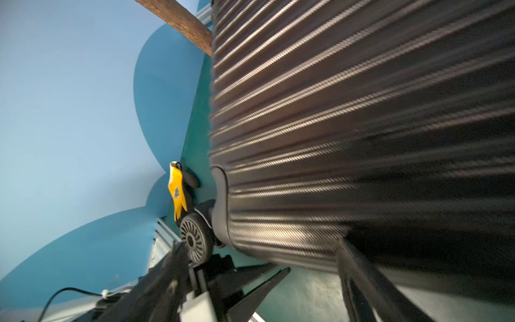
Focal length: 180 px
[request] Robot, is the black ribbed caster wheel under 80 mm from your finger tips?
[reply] no
